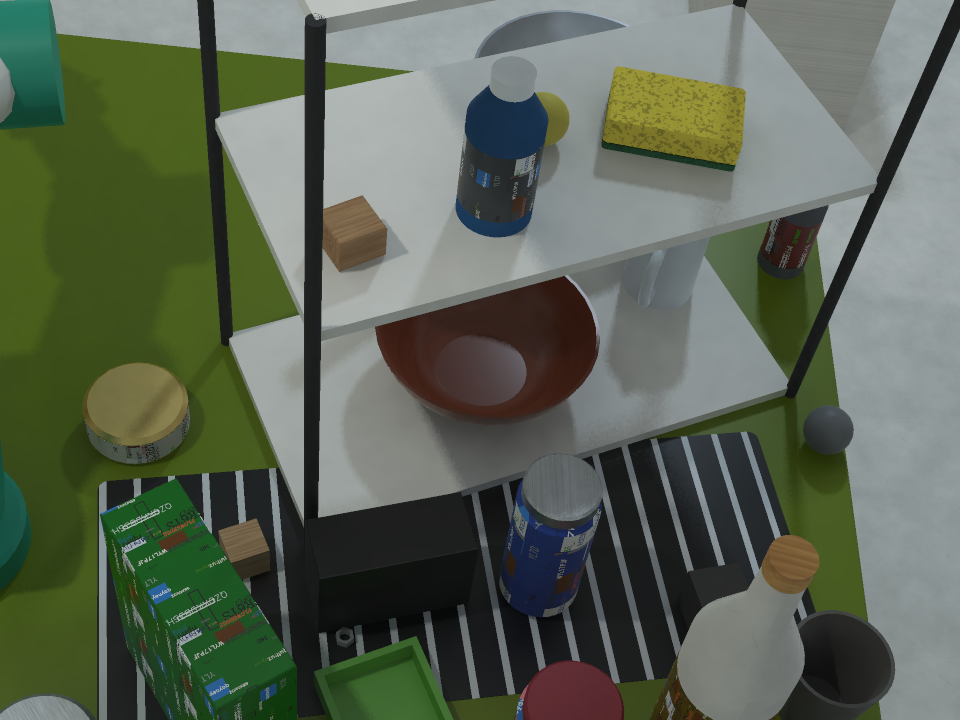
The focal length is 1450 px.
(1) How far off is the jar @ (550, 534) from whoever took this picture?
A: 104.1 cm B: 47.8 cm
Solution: A
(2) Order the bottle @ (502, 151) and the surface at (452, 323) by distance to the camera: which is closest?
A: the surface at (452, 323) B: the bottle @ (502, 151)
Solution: B
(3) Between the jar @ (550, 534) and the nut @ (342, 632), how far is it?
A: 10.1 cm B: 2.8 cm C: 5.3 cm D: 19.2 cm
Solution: D
